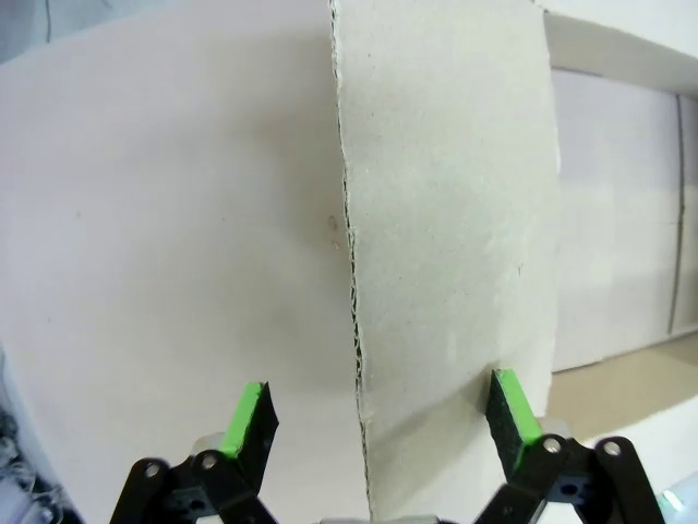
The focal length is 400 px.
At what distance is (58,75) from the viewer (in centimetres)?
21.9

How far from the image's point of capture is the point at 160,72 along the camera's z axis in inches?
9.02

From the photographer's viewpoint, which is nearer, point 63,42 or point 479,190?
point 479,190

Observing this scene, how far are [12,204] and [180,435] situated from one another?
0.780 ft

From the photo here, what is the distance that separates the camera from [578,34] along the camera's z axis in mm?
173

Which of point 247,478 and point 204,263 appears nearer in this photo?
point 247,478

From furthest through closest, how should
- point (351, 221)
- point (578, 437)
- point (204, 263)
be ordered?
point (204, 263) → point (578, 437) → point (351, 221)

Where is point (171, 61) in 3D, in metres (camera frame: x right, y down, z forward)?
(-0.122, -0.142, 0.228)

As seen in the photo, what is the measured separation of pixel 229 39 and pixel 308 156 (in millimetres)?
100

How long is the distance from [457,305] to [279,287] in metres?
0.157

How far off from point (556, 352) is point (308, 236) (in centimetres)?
22.2

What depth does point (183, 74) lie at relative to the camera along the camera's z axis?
0.231 metres

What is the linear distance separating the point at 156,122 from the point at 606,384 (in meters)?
0.392

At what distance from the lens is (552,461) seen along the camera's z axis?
0.084 metres

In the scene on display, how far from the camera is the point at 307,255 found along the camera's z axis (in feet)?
0.869

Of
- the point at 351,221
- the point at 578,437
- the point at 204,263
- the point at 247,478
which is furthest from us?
the point at 204,263

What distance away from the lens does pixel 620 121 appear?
0.850 ft

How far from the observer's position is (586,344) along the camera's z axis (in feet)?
0.973

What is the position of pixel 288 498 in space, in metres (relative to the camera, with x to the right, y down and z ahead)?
(-0.054, 0.206, 0.311)

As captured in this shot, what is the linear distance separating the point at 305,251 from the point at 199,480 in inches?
7.42

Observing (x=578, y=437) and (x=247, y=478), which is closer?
(x=247, y=478)

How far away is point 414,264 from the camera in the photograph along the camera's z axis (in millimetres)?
132

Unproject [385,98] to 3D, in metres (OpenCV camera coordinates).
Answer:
(0.012, -0.055, 0.121)
